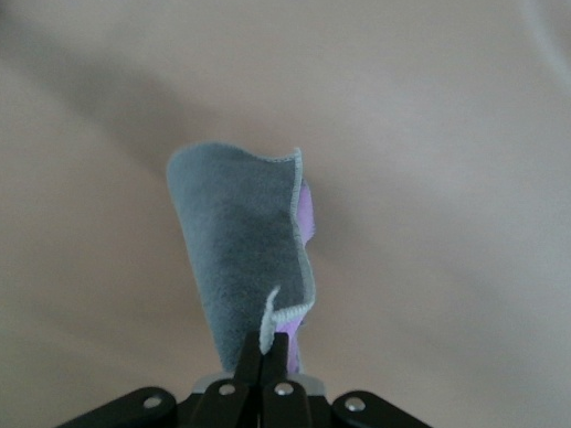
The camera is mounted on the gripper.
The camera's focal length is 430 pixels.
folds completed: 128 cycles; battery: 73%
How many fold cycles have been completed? 128 fold cycles have been completed.
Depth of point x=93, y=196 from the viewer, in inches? 20.2 inches
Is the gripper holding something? Yes, it is.
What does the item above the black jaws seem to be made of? It seems to be made of soft, fuzzy fabric with stitched edges.
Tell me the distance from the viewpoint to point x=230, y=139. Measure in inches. 20.0 inches
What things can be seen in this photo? A folded grey and purple cloth, a black gripper, and a plain pale surface.
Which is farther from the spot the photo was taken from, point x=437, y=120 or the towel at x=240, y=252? Point x=437, y=120
